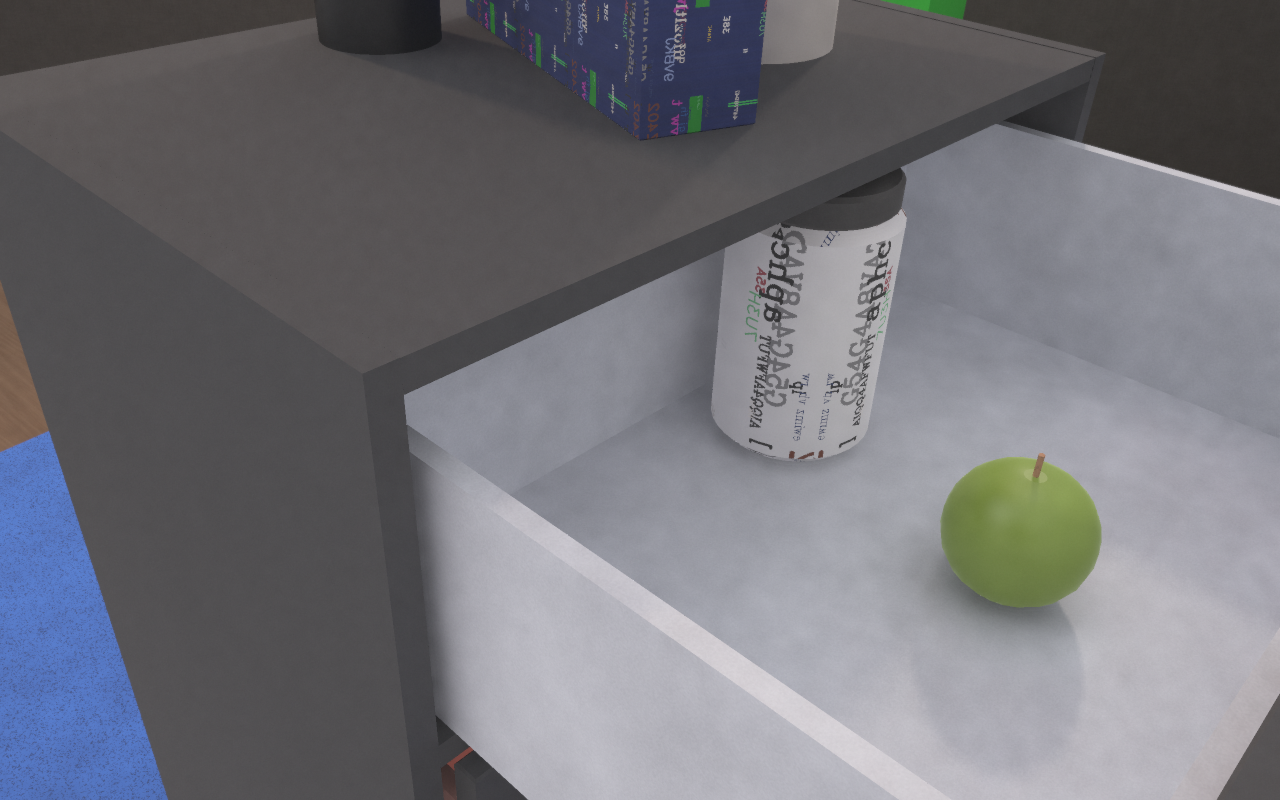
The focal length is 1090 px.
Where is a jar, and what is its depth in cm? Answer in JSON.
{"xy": [808, 324], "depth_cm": 47.2}
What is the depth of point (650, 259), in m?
0.353
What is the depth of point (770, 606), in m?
0.438
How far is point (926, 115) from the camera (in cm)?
47.3
